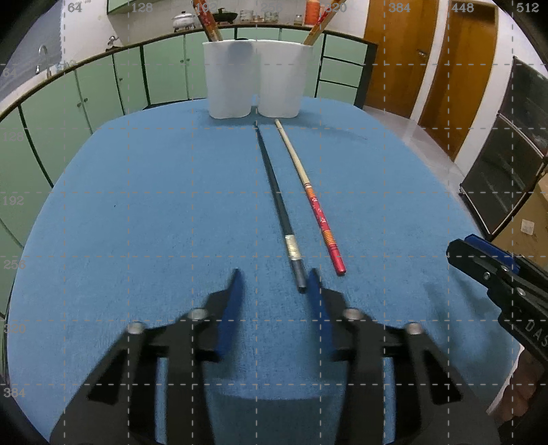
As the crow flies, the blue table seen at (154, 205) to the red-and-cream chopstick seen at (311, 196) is 0.137 meters.
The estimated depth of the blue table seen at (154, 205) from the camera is 0.162 meters.
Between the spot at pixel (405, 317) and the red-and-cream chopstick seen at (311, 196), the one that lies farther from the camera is the red-and-cream chopstick seen at (311, 196).
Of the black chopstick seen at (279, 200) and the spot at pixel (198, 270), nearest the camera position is the spot at pixel (198, 270).
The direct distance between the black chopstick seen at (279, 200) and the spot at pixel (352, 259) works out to 0.074 meters.
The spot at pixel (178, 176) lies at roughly 0.188 meters from the camera.
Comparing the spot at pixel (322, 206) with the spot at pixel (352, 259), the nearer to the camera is the spot at pixel (352, 259).
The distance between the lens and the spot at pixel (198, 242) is 0.142 meters.
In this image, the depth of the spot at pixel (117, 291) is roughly 0.110 meters.
